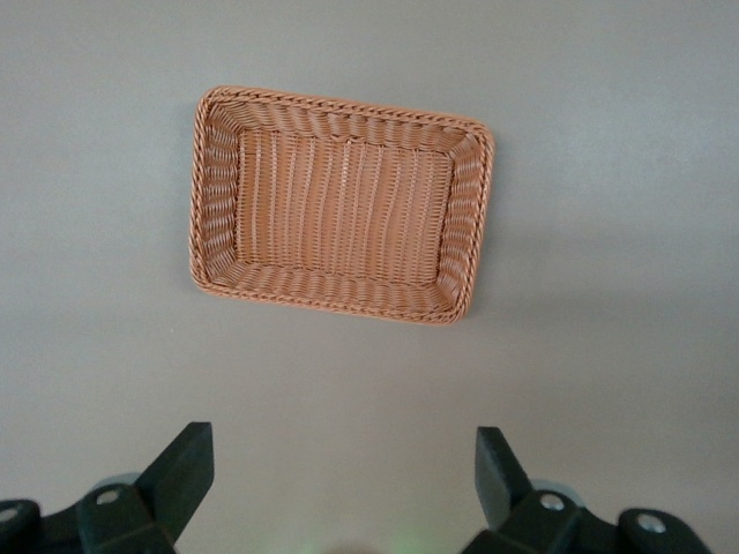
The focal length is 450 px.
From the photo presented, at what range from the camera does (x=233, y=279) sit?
56.7cm

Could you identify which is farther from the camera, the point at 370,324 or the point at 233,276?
the point at 370,324

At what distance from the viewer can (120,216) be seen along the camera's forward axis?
23.29 inches

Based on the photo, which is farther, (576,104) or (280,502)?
(280,502)

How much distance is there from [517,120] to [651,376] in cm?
40.1

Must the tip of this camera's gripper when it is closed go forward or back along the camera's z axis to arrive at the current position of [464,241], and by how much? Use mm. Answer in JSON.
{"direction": "forward", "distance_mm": 378}

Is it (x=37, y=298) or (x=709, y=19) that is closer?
(x=709, y=19)

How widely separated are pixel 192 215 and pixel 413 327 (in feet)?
1.040

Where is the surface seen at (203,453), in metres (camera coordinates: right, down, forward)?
(-0.055, 0.055, 0.144)

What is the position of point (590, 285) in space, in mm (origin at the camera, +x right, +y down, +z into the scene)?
(293, 5, 600)

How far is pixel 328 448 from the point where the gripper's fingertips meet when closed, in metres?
0.522

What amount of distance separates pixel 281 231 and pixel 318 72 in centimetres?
20.5

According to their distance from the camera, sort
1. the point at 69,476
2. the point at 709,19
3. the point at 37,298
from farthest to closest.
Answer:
the point at 69,476
the point at 37,298
the point at 709,19

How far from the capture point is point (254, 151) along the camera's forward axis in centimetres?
56.9

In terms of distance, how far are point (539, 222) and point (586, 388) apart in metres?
0.246

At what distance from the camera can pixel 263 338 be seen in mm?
621

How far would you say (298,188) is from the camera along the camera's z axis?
577 mm

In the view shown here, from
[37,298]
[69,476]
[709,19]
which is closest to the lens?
[709,19]

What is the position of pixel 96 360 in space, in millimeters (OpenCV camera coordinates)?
(-393, 112, 631)

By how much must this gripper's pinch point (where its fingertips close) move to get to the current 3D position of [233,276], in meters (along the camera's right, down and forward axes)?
(-0.168, -0.069, 0.409)

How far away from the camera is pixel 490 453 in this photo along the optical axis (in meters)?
0.132

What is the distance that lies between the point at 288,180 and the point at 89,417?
45.3cm

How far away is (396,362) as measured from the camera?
24.60 inches

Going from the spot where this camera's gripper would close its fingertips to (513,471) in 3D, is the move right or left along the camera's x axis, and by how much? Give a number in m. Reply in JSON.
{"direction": "right", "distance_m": 0.048}

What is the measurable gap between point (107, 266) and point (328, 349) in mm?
321

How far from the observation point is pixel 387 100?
0.559 m

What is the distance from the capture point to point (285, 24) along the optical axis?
1.785 ft
